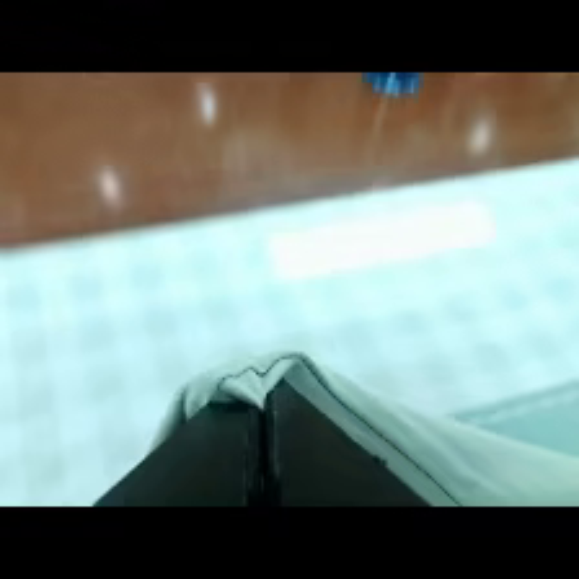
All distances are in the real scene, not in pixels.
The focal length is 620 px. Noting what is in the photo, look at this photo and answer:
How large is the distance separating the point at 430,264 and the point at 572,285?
194mm

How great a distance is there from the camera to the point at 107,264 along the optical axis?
31.05 inches

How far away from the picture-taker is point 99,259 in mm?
793

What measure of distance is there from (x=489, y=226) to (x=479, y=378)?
256 mm

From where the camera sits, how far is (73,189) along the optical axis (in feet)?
2.818

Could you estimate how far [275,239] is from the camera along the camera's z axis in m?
0.840

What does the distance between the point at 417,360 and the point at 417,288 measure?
111 millimetres

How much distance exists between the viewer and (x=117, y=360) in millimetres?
713

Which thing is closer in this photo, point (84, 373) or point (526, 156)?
point (84, 373)

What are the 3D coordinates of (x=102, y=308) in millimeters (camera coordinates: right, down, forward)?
(-203, 11, 751)

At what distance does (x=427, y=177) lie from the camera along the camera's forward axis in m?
0.934

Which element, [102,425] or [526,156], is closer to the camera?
[102,425]

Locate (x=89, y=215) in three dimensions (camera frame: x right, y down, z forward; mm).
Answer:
(-242, -113, 833)

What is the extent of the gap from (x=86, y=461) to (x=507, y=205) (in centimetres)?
68.0

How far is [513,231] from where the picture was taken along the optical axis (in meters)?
0.888

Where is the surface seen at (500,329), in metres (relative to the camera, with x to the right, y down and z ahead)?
(0.291, 0.038, 0.786)

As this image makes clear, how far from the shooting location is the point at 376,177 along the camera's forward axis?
92.3 cm

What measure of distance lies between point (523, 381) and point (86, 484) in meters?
0.512

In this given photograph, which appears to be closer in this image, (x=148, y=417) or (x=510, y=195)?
(x=148, y=417)

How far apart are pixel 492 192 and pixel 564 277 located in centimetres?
17.1

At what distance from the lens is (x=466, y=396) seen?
726 mm
